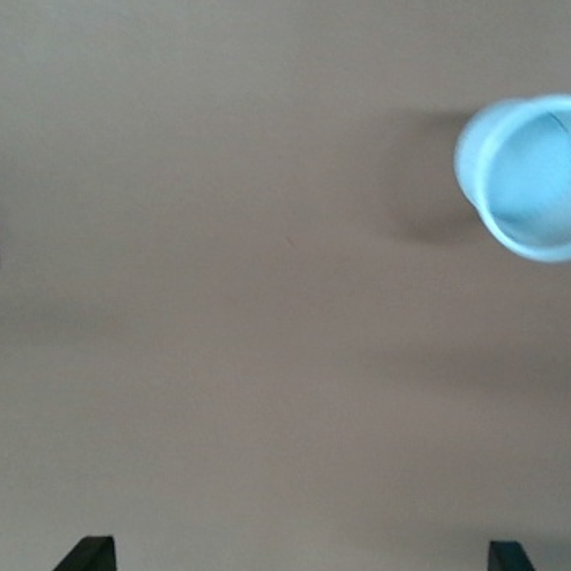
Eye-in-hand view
If this image were split down the middle into two tiles, which tile would hold the blue cup, right or left?
right

In a left-right mirrored copy of this photo, which side shows the blue cup, left or right?
left

